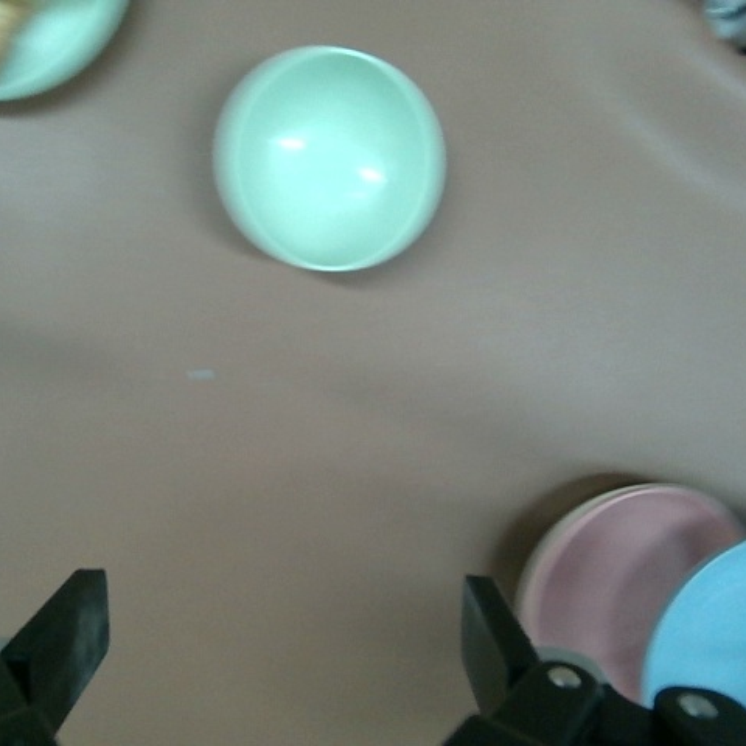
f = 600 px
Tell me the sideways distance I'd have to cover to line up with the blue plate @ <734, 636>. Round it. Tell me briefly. Just about 32 cm to the right.
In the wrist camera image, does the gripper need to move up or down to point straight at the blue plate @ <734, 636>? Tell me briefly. In the picture, down.
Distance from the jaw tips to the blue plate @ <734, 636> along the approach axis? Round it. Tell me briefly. About 27 cm along the axis.
